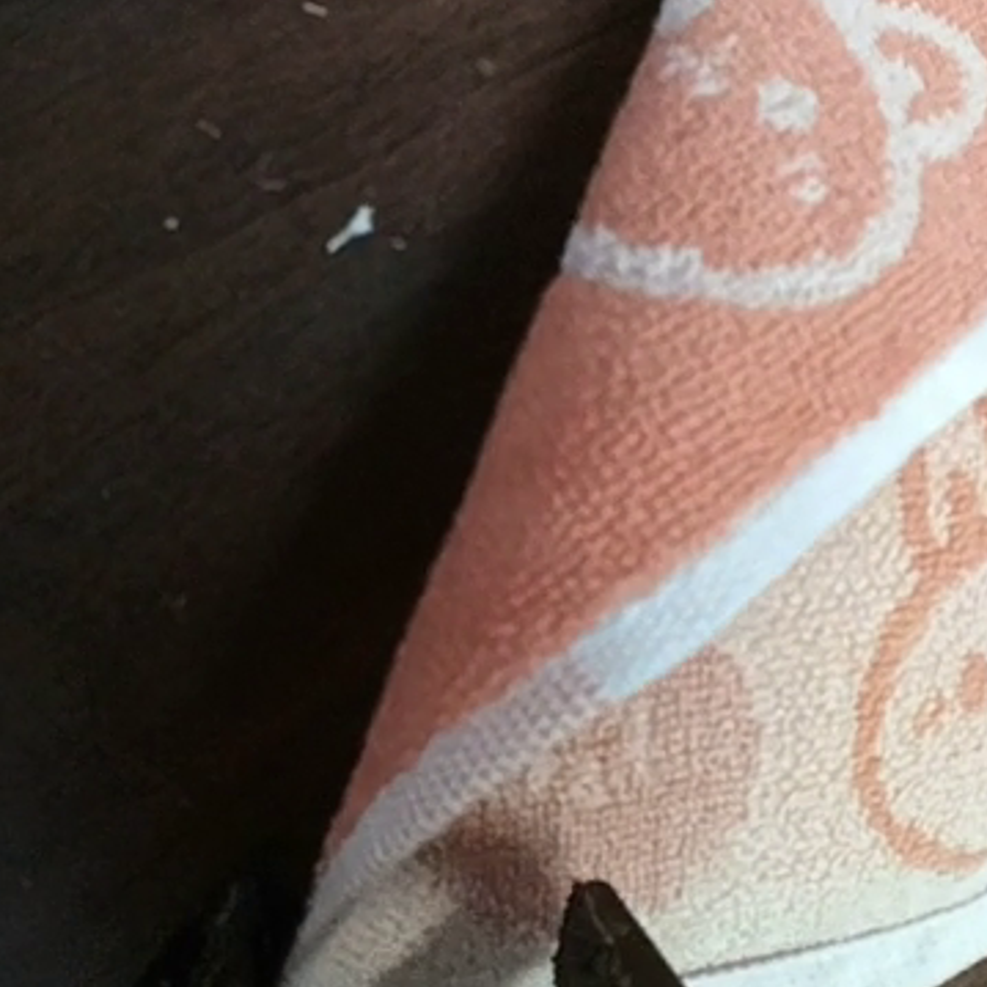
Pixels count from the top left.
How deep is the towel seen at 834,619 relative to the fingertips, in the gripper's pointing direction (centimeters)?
1.9 cm

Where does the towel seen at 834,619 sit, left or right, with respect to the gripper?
right

